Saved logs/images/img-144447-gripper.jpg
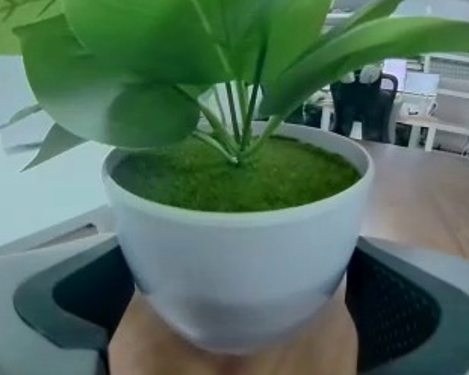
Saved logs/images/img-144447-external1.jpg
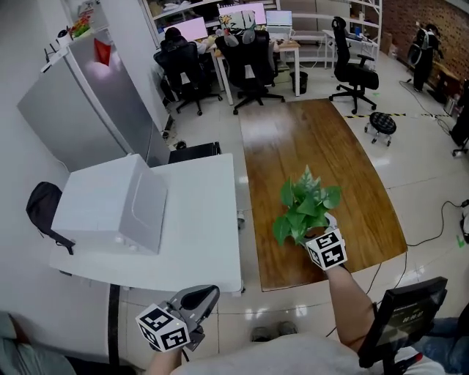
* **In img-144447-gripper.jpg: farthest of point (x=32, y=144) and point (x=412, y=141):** point (x=412, y=141)
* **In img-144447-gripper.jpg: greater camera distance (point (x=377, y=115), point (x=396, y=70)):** point (x=396, y=70)
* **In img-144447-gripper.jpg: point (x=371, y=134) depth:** 1.51 meters
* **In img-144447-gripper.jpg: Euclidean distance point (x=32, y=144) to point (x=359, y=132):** 1.80 meters
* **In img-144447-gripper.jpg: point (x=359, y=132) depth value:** 1.53 meters
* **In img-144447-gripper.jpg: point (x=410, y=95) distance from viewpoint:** 1.65 meters
